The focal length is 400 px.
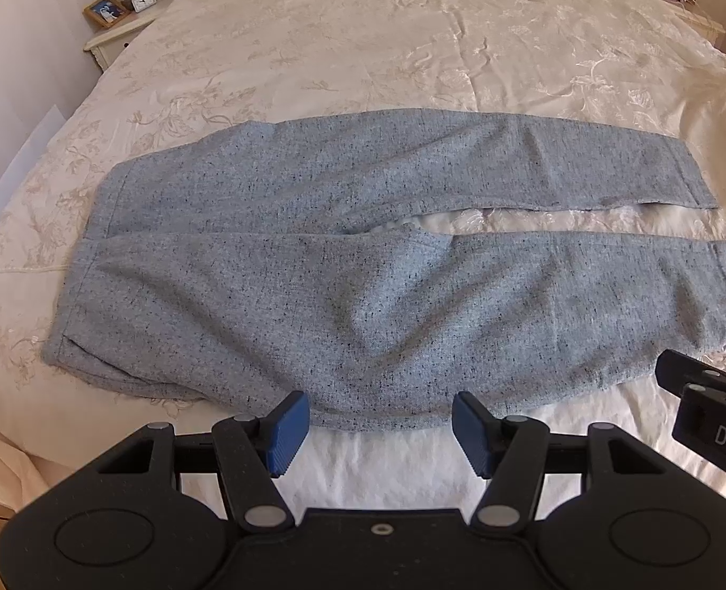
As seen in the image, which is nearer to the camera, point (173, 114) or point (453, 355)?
point (453, 355)

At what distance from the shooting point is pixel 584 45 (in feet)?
2.00

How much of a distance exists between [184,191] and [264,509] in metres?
0.48

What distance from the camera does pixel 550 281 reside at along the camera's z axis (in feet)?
1.19

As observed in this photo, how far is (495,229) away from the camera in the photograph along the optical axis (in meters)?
0.41

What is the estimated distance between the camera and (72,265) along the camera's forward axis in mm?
410

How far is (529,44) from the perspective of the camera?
1.986 ft

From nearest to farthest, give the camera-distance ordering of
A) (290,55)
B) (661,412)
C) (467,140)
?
1. (661,412)
2. (467,140)
3. (290,55)

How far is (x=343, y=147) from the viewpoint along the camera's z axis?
1.542ft

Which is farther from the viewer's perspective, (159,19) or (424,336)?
(159,19)

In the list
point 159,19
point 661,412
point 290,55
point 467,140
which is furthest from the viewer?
point 159,19

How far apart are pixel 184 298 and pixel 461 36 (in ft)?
2.17

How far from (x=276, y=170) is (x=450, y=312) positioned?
27.4 centimetres

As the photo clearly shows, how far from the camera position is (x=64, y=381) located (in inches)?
14.06

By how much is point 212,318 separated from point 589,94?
2.129 ft

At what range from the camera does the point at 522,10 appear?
70.9 centimetres

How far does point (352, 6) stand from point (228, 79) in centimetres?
38.7

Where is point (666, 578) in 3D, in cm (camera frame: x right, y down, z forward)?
(4.4, 4.1, 3.4)

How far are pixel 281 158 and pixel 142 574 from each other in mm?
483

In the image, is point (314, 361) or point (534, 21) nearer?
point (314, 361)

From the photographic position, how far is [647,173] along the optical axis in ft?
1.43

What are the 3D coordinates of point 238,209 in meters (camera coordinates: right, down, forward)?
(-0.144, -0.099, 0.435)

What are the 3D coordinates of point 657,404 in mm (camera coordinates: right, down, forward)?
(286, 105, 298)
